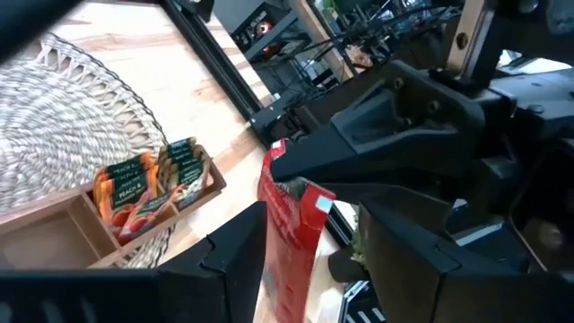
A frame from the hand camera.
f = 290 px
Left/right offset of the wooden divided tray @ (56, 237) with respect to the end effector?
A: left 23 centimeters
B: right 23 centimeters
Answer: A: left 23 centimeters
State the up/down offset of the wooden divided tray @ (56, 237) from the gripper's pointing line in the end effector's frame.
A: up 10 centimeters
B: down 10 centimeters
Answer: B: down 10 centimeters
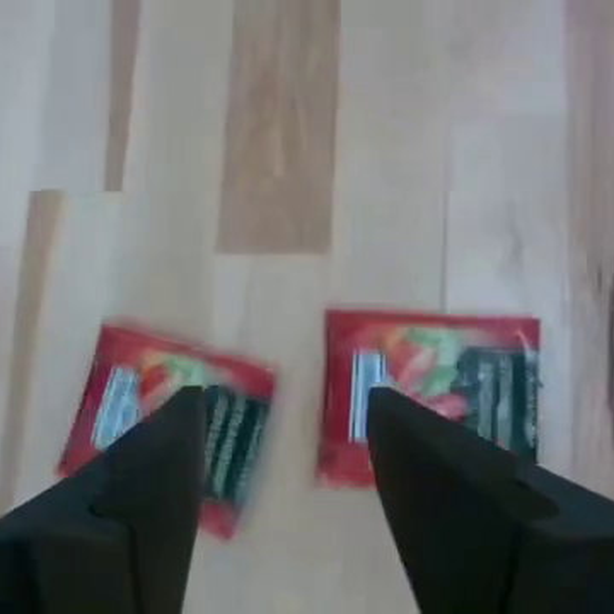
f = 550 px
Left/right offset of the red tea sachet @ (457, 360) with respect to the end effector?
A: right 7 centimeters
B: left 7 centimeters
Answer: A: right 7 centimeters
